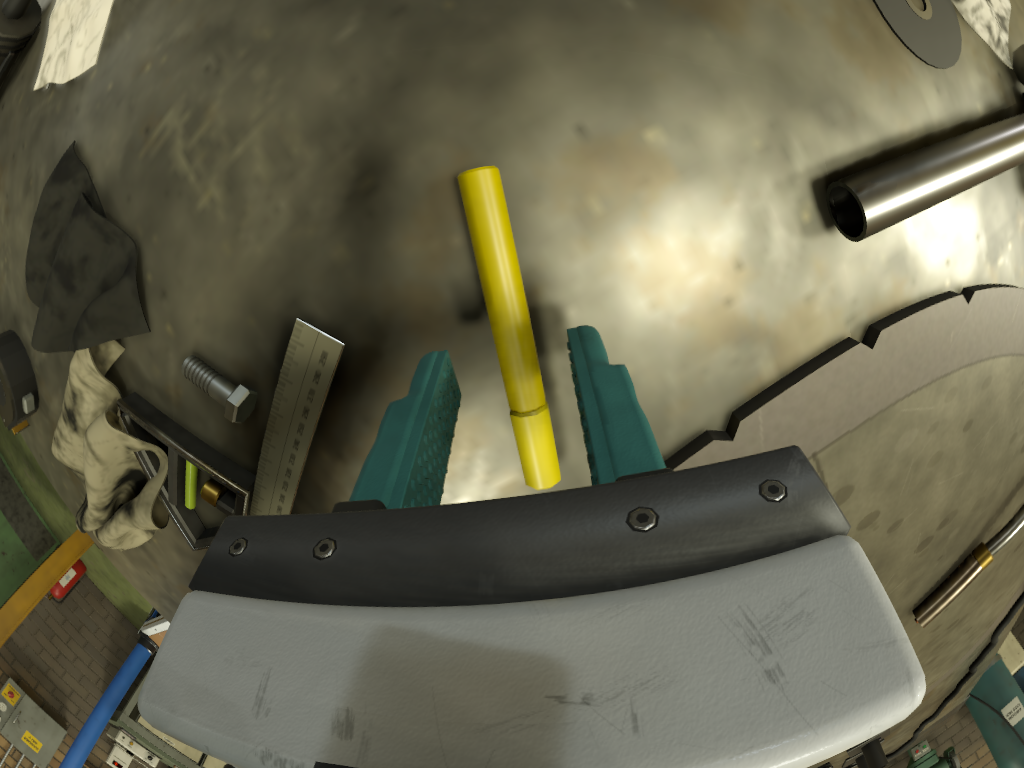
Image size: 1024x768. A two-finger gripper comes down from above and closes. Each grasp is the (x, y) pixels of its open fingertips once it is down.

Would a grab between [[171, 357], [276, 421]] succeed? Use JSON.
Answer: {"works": false, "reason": "blocked"}

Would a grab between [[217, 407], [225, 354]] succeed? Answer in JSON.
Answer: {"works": true}

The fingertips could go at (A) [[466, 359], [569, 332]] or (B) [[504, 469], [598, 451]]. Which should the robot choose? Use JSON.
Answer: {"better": "A", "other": "off_balance"}

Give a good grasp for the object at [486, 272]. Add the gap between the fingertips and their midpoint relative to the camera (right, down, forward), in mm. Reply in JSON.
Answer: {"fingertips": [[469, 344], [561, 327]], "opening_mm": 38, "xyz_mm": [1, -19, 171]}

